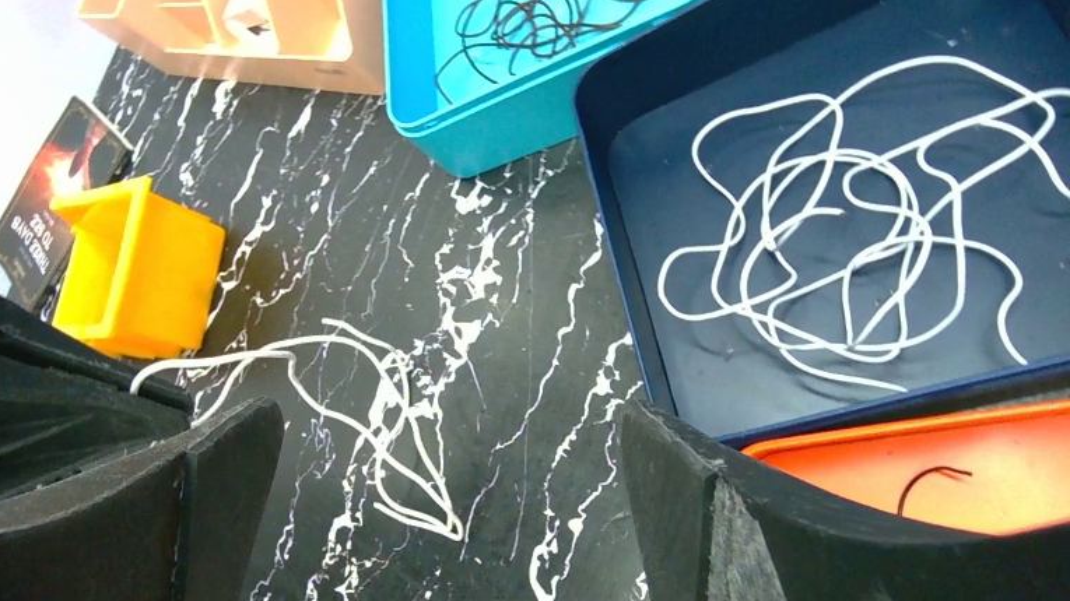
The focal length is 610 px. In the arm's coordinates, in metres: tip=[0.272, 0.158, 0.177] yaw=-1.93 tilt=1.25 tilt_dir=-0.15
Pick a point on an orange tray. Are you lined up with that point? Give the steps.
Orange tray: pixel (968, 468)
Where the gripper would land if lowered straight down: (640, 468)
Offset right in the picture: about 0.121 m
Offset up in the picture: about -0.008 m
Picture right, in the arm's axes = (cos(yaw), sin(yaw)) = (cos(-1.93), sin(-1.93)) = (-0.352, -0.936)
Picture up, in the arm's axes = (-sin(yaw), cos(yaw)) = (0.936, -0.352)
Move = offset right * picture right + offset up * picture up = 0.121 * (-0.352, -0.936) + (-0.008) * (0.936, -0.352) = (-0.050, -0.110) m
Target = tip + move = (0.272, 0.158) + (-0.050, -0.110) = (0.222, 0.048) m
Distance to move = sqrt((-0.050)^2 + (-0.110)^2) = 0.121 m
Lined up (within 0.02 m)? 0.121 >= 0.02, so no
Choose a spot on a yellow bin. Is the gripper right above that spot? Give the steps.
Yellow bin: pixel (141, 276)
Where the gripper would land if lowered straight down: (640, 468)
Offset right in the picture: about -0.325 m
Offset up in the picture: about 0.149 m
Picture right, in the arm's axes = (cos(yaw), sin(yaw)) = (cos(-1.93), sin(-1.93)) = (-0.352, -0.936)
Picture up, in the arm's axes = (-sin(yaw), cos(yaw)) = (0.936, -0.352)
Move = offset right * picture right + offset up * picture up = -0.325 * (-0.352, -0.936) + 0.149 * (0.936, -0.352) = (0.254, 0.252) m
Target = tip + move = (0.272, 0.158) + (0.254, 0.252) = (0.526, 0.410) m
Distance to move = sqrt(0.254^2 + 0.252^2) = 0.358 m
Lined up (within 0.02 m)? 0.358 >= 0.02, so no
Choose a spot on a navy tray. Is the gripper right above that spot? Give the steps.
Navy tray: pixel (746, 52)
Where the gripper would land if lowered straight down: (640, 468)
Offset right in the picture: about 0.075 m
Offset up in the picture: about 0.190 m
Picture right, in the arm's axes = (cos(yaw), sin(yaw)) = (cos(-1.93), sin(-1.93)) = (-0.352, -0.936)
Picture up, in the arm's axes = (-sin(yaw), cos(yaw)) = (0.936, -0.352)
Move = offset right * picture right + offset up * picture up = 0.075 * (-0.352, -0.936) + 0.190 * (0.936, -0.352) = (0.151, -0.137) m
Target = tip + move = (0.272, 0.158) + (0.151, -0.137) = (0.423, 0.021) m
Distance to move = sqrt(0.151^2 + (-0.137)^2) = 0.204 m
Lined up (within 0.02 m)? 0.204 >= 0.02, so no
